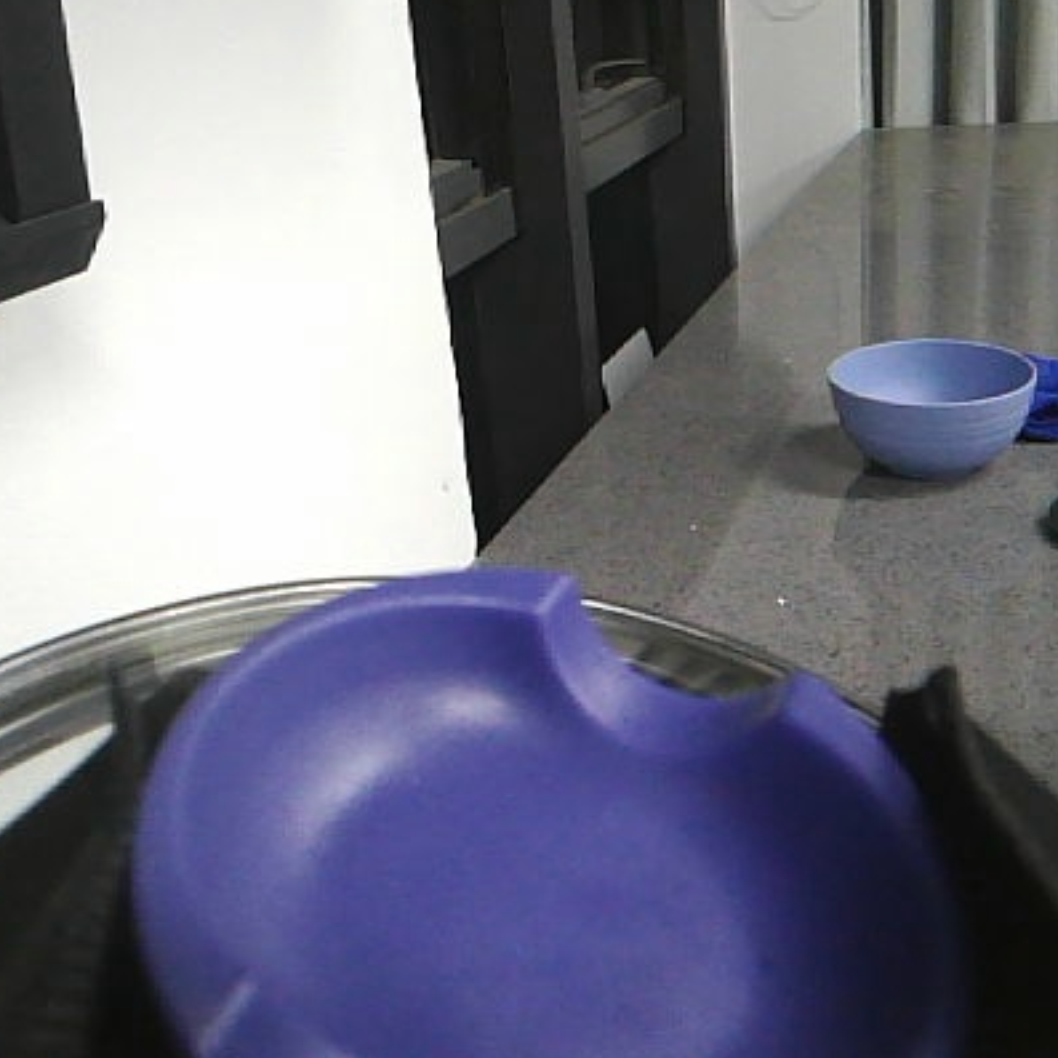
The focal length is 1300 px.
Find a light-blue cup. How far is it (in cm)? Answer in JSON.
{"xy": [928, 406], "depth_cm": 89.6}
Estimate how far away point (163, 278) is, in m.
0.583
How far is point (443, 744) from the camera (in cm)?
9.5
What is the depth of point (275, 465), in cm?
67.4
